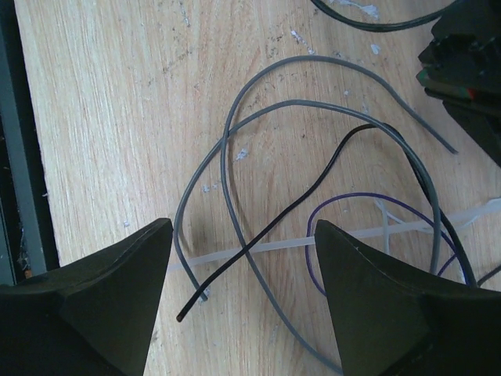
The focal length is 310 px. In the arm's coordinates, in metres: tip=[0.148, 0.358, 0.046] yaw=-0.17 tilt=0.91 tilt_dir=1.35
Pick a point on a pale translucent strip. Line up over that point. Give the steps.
Pale translucent strip: at (268, 246)
Spot straight below the gripper: (239, 222)
Offset right in the picture ≈ 0.019 m
Offset up in the picture ≈ -0.015 m
Picture right, in the arm's axes = (cos(yaw), sin(yaw)) = (cos(-0.17), sin(-0.17)) = (0.986, -0.169)
Picture up, in the arm's axes = (-sin(yaw), cos(yaw)) = (0.169, 0.986)
Move = offset right × picture right + offset up × picture up = 0.019 × (0.986, -0.169) + (-0.015) × (0.169, 0.986) = (0.016, -0.018) m
New position = tip + move = (0.148, 0.358) + (0.016, -0.018) = (0.164, 0.340) m
Length of the move = √(0.016² + (-0.018)²) = 0.024 m
Lined up already (within 0.02 m)? 0.024 ≥ 0.02, so no
